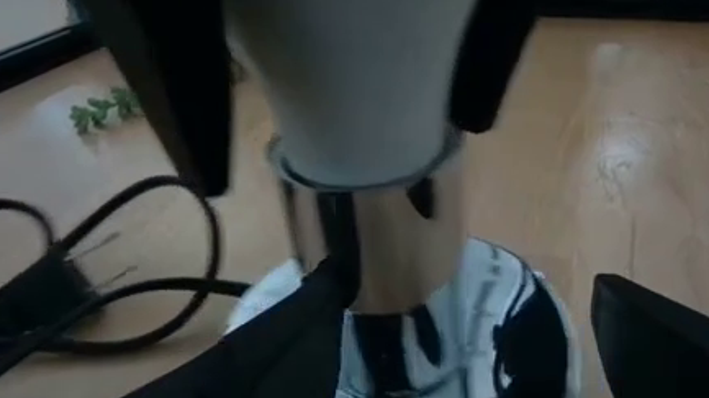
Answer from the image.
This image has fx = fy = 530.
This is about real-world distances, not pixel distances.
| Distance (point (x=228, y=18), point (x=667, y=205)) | 19.2 cm |
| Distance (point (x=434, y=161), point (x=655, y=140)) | 19.5 cm |
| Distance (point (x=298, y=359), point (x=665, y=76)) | 31.8 cm |
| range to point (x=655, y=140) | 24.7 cm |
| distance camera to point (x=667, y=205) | 20.5 cm |
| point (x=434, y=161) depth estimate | 10.6 cm |
